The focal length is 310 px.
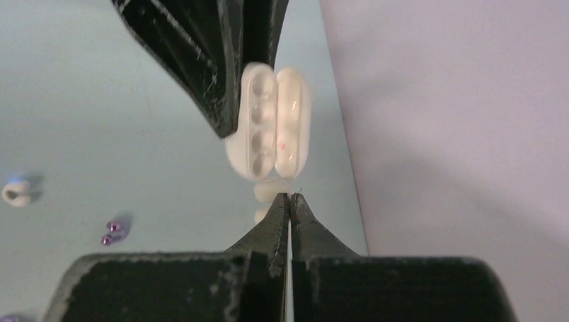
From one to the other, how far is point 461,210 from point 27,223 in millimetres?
594

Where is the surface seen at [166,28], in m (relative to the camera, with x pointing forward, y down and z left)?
(0.156, -0.067, 0.060)

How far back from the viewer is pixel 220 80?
0.15 metres

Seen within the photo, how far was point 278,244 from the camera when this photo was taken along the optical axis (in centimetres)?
8.5

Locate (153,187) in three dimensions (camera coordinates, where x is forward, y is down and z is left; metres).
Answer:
(0.407, 0.036, 0.173)

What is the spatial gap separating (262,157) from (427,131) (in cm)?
44.5

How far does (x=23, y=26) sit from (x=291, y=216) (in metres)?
0.42

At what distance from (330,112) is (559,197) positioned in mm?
399

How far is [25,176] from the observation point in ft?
1.09

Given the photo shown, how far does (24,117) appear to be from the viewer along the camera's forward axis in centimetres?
34.0

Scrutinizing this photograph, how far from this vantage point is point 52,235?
1.101 ft

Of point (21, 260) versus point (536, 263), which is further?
point (536, 263)

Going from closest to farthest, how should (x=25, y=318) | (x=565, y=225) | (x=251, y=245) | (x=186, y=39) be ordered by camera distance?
(x=251, y=245) < (x=186, y=39) < (x=25, y=318) < (x=565, y=225)

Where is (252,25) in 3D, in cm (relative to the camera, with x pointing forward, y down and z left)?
(17.0, -7.5, 1.8)

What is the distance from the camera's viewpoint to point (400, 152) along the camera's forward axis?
57.3 cm

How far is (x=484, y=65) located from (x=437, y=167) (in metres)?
0.17

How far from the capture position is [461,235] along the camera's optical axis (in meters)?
0.50

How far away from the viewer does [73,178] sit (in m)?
0.36

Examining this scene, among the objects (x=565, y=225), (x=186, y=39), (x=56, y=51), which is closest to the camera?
(x=186, y=39)

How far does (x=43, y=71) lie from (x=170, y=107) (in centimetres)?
14.5

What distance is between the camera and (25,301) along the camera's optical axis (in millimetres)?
314

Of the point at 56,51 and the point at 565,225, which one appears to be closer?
the point at 56,51

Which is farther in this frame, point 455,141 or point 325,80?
point 325,80
